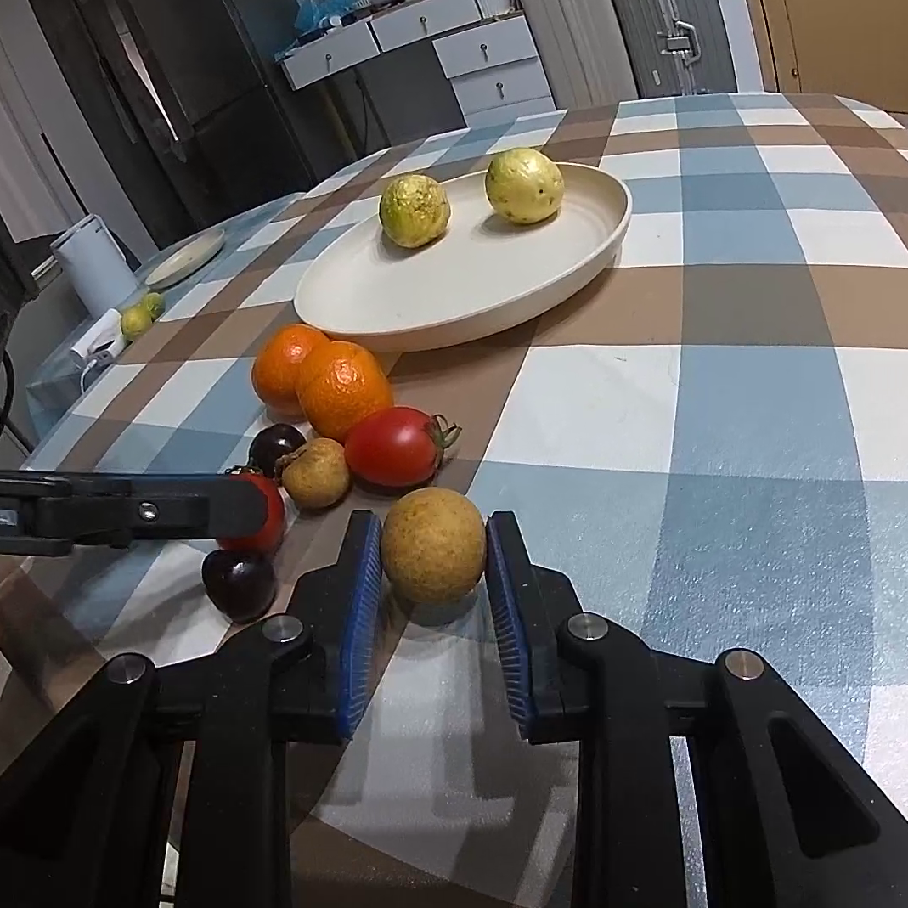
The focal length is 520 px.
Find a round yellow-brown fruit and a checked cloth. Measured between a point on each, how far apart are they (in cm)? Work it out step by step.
Round yellow-brown fruit: pixel (433, 555), depth ≈ 10.7 cm
Checked cloth: pixel (787, 410), depth ≈ 14.2 cm
Offset across the image ≈ 12.0 cm
Depth offset = 14.2 − 10.7 = 3.5 cm
Distance = √(offset across the image² + depth offset²) = √(12.0² + 3.5²) = 12.5 cm
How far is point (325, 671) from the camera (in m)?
0.067
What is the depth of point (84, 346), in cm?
77.5
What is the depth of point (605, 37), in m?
1.489
